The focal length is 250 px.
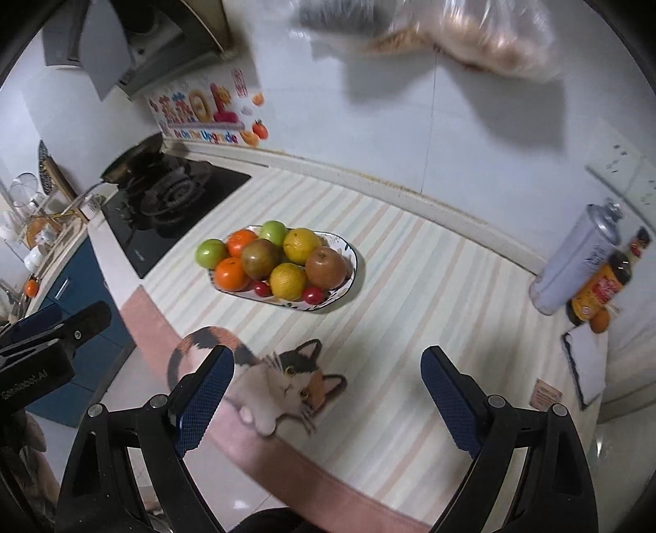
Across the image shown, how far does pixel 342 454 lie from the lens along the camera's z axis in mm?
281

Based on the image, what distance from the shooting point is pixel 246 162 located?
0.707 metres

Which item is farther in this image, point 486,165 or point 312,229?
point 312,229

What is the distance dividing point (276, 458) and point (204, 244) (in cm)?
36.7

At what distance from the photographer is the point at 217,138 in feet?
2.379

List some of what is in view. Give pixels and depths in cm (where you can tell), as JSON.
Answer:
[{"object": "oval white plate", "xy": [349, 254]}, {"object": "black gas hob", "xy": [172, 204], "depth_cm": 59.5}, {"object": "sauce bottle", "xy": [600, 287]}, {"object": "silver canister", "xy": [574, 262]}, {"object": "plastic bag", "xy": [471, 37]}]

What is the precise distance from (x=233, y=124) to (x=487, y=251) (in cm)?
75.3

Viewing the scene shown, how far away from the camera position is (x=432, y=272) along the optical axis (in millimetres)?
421

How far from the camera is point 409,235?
47.3 cm

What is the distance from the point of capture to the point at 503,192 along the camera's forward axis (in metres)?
0.341

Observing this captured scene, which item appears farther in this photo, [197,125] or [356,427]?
[197,125]

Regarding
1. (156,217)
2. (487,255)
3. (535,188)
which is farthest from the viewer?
(156,217)

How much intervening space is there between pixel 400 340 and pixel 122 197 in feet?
3.714

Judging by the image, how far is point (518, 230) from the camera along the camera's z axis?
36.8 centimetres

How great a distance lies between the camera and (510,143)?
0.880 feet

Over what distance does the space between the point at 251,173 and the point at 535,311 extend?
769mm

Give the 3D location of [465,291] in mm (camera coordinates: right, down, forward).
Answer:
(243, 21, 393)

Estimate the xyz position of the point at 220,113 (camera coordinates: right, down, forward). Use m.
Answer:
(-0.325, -0.509, 0.606)
